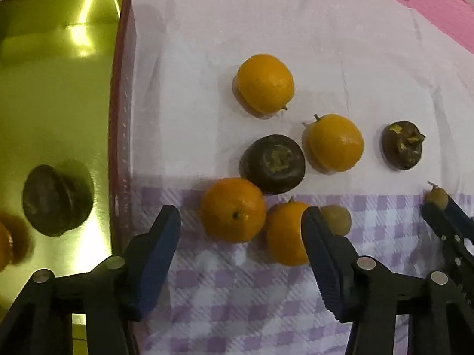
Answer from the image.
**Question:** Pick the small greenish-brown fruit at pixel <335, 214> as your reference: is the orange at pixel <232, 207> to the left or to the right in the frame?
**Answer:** left

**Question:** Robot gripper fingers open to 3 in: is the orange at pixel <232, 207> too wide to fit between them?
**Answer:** nope

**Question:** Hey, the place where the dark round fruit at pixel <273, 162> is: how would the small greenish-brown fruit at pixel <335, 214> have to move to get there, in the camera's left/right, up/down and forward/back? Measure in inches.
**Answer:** left 1.7, up 1.4, back 0.2

